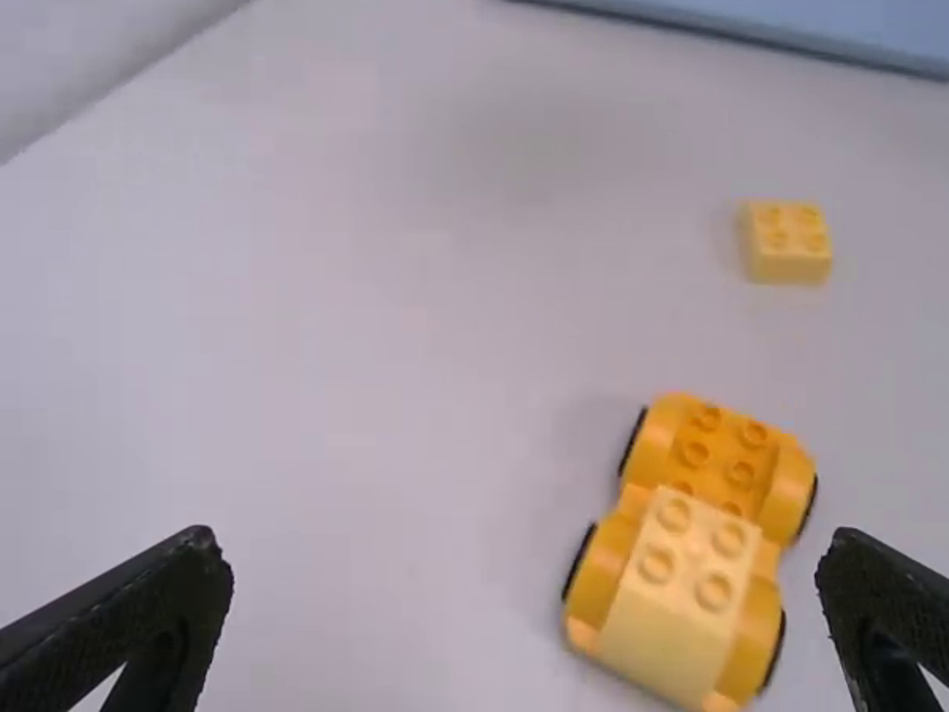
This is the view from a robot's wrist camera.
How would the gripper need to translate, in its own coordinates, for its tips to touch the paler yellow brick (millimeters)? Roughly is fine. Don't use digits. right forty-two millimetres, down sixty-one millimetres and forward forty-seven millimetres
What is the depth gap between the gripper fingertips and the loose yellow block, along the approach direction only (millimeters)? Roughly is fine. Don't use digits. one hundred ninety-five millimetres
How far left or right should I steer the arm to line up with the loose yellow block (millimeters)? Roughly is fine. Don't use digits. right one hundred twenty millimetres
